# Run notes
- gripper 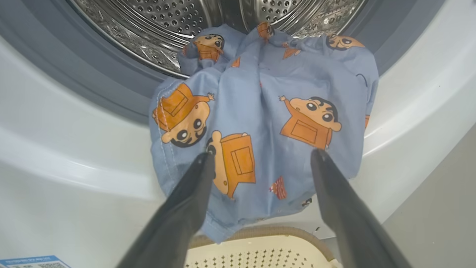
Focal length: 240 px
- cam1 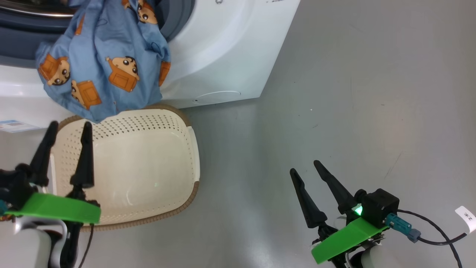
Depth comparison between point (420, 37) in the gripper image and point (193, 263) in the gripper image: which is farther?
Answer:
point (193, 263) in the gripper image
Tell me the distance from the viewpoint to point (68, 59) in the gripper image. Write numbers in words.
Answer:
seven inches
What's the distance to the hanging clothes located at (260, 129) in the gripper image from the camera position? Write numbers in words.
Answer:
eight inches
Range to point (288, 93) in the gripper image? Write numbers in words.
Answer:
eight inches
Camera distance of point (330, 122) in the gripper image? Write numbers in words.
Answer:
seven inches
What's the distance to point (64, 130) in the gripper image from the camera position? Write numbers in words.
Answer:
eight inches
